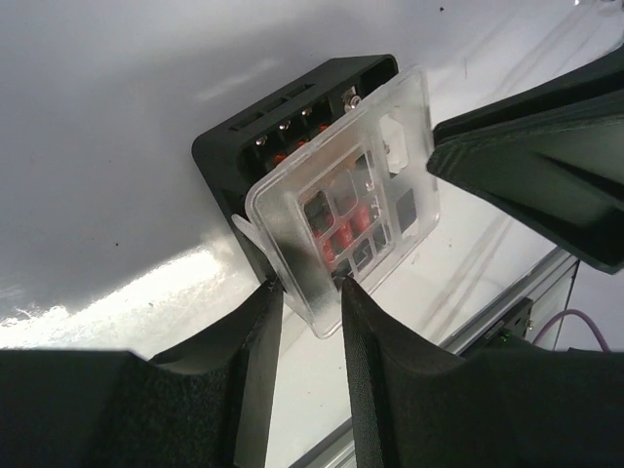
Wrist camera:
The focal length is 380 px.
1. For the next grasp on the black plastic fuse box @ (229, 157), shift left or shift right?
Left
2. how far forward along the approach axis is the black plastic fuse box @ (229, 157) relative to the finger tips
14 mm
